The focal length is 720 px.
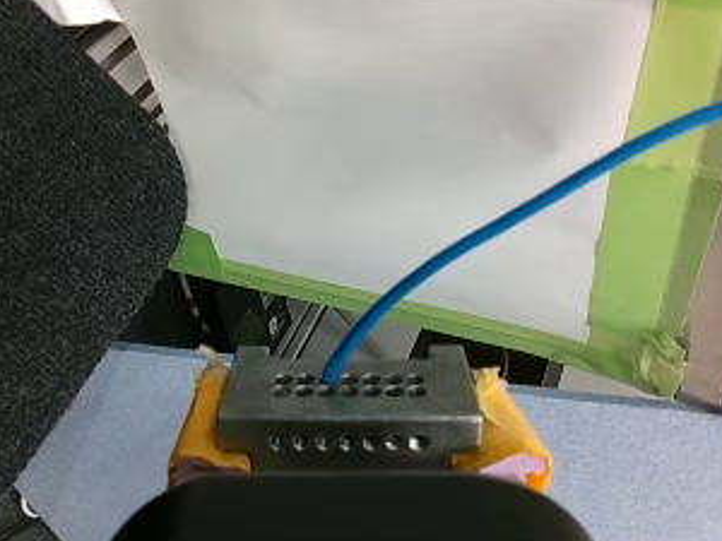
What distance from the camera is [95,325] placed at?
386mm

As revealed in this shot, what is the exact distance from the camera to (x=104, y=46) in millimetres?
407

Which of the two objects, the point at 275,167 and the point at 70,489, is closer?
the point at 275,167

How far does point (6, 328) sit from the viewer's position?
0.353 meters

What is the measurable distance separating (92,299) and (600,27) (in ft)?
0.914

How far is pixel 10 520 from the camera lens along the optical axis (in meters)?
0.693

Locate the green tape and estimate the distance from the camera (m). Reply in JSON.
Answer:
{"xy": [667, 167], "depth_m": 0.293}

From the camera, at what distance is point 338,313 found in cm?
97.6

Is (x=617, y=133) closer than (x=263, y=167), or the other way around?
(x=617, y=133)

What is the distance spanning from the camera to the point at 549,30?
0.898 ft

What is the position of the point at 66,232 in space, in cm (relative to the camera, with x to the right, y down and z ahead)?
(-15.6, -2.0, 37.9)

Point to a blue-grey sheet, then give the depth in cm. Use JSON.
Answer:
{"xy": [643, 467], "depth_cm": 42.3}

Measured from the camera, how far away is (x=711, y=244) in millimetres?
313

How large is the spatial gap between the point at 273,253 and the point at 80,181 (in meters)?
0.124

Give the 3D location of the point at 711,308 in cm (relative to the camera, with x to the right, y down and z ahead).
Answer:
(16.0, 1.8, 33.9)

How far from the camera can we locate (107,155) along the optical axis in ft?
1.315

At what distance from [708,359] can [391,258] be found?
16.9cm

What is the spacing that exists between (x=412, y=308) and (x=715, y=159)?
0.199 metres
